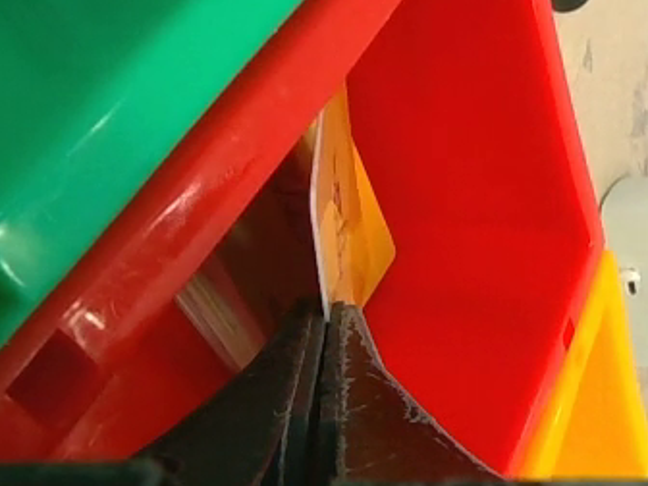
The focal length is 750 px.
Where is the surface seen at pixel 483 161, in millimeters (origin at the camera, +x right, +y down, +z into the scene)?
(40, -21, 186)

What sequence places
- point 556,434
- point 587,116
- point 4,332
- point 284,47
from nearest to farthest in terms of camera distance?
1. point 4,332
2. point 284,47
3. point 556,434
4. point 587,116

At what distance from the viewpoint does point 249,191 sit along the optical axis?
0.086 metres

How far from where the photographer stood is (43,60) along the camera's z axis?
0.082 metres

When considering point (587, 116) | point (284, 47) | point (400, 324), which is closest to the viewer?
point (284, 47)

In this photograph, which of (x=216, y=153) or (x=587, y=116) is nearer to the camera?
(x=216, y=153)

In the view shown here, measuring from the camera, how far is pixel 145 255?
0.075 metres

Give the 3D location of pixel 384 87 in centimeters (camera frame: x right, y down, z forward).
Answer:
(1.5, -3.8, 18.1)

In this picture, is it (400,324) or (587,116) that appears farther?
(587,116)

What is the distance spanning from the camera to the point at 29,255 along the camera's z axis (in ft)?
0.217

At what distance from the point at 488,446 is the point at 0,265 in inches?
5.01

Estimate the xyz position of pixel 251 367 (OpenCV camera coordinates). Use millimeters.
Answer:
(-10, 18, 110)

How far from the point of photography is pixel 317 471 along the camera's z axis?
78 millimetres

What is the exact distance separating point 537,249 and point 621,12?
0.324 meters

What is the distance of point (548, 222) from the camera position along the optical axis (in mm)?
192

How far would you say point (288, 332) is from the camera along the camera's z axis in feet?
0.410

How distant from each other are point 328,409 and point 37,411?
0.037 m

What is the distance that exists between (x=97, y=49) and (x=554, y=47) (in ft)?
0.366

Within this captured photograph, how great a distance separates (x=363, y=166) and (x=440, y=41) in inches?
1.95

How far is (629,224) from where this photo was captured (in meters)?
0.441

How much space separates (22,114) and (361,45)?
0.045m

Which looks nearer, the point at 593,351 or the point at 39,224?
the point at 39,224

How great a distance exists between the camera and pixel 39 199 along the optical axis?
0.218 feet
